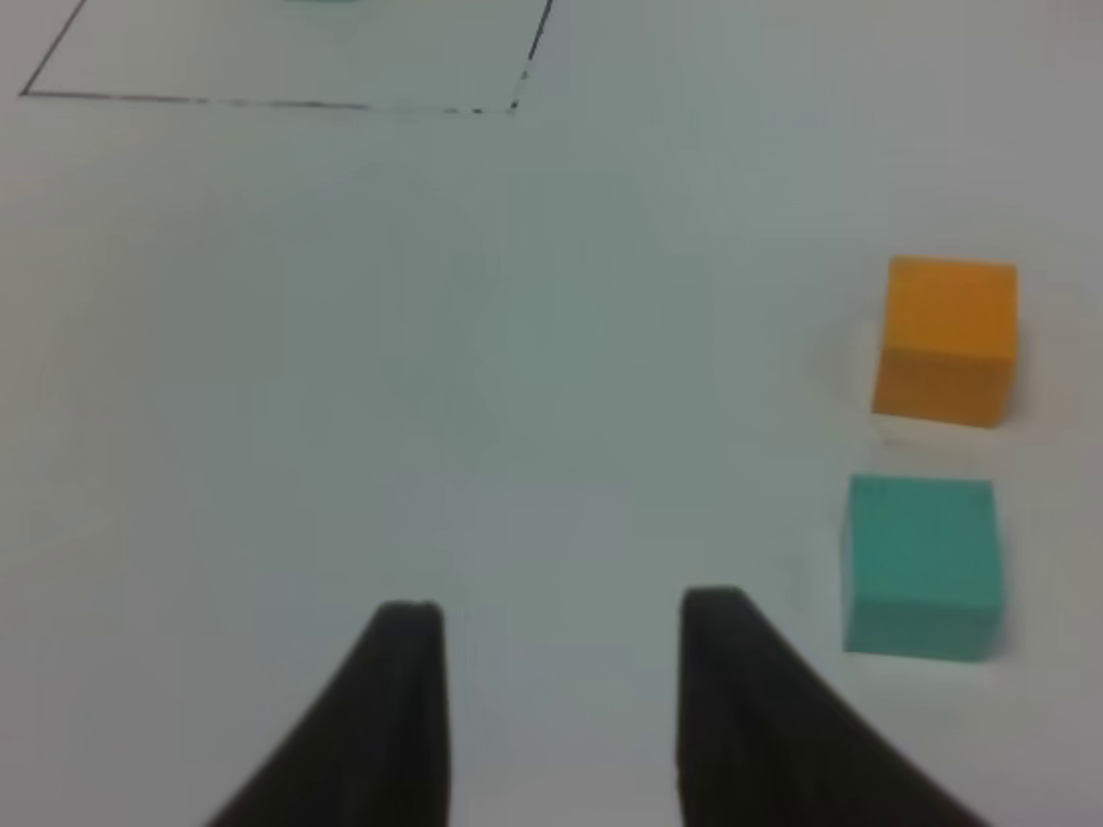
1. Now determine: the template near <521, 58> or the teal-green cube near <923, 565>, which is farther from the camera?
The template
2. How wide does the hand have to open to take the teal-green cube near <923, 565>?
1.6 inches
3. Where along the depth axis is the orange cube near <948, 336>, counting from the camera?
15.3 inches
